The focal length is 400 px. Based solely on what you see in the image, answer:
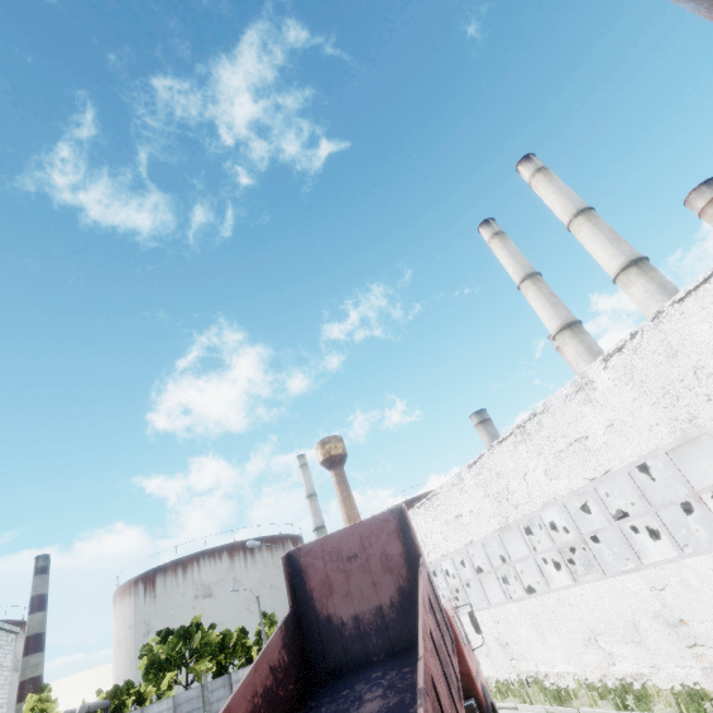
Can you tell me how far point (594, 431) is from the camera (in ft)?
40.7

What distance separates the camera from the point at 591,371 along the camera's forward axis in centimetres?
1233

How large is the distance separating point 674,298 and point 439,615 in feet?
30.5

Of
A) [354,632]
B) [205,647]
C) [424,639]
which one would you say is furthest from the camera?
[205,647]

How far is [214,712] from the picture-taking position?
43.7 meters

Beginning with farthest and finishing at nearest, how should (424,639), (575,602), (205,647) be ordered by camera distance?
(205,647) > (575,602) > (424,639)

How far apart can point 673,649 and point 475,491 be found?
7653mm

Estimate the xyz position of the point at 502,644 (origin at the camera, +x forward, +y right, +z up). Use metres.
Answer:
(16.93, 6.00, -11.80)

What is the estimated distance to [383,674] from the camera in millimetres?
7571

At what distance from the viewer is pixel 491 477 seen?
1667 cm

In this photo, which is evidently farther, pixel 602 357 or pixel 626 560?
pixel 626 560

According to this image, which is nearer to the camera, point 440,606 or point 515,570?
point 440,606

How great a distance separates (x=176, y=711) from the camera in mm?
42842

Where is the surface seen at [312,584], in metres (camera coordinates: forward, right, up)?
(9.20, -0.98, -5.11)

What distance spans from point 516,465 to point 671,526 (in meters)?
7.53

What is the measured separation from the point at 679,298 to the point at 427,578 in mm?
9004

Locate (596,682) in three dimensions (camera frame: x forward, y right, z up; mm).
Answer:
(13148, 7627, -10339)

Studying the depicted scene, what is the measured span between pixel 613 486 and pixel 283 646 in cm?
3139

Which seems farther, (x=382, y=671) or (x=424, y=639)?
(x=382, y=671)

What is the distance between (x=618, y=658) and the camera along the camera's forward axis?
12372 mm

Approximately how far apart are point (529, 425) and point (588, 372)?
3133 mm

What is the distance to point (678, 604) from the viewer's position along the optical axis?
423 inches

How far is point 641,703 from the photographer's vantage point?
10.4 meters
